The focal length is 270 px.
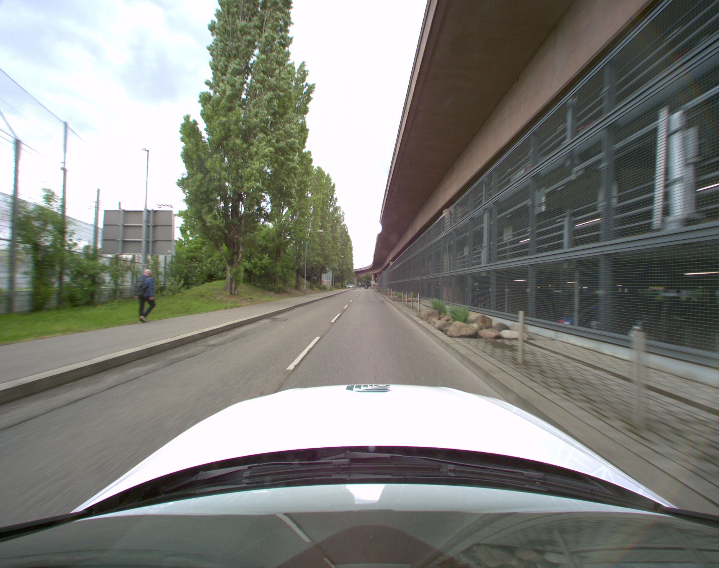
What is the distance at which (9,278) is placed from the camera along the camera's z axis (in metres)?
9.19

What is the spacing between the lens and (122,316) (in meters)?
10.4

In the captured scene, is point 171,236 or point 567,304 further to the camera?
point 171,236

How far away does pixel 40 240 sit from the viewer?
10.2 metres

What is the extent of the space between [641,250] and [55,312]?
58.2ft

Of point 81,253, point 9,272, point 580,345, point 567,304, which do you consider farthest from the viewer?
point 81,253

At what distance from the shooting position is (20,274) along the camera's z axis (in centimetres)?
955

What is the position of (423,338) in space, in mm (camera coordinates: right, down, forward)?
(1648, 1560, 7536)

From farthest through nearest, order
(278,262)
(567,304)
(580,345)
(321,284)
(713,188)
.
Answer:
(321,284) → (278,262) → (567,304) → (580,345) → (713,188)

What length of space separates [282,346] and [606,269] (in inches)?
290

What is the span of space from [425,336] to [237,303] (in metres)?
14.4

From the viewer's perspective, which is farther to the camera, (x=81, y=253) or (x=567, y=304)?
(x=81, y=253)

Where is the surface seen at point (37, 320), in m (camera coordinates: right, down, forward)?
(-10.34, 1.20, 8.50)

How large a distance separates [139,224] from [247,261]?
14.6 meters

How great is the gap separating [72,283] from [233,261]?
854cm

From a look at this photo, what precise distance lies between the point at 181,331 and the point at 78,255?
9.28 m

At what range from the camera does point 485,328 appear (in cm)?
714

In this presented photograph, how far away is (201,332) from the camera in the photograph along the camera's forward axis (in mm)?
7741

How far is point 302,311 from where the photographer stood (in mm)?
15480

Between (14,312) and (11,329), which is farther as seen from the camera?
(14,312)

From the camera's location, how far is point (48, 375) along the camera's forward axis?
4.03m

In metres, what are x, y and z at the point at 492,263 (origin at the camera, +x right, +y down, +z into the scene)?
(4.98, -0.71, 10.49)

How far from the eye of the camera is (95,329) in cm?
781
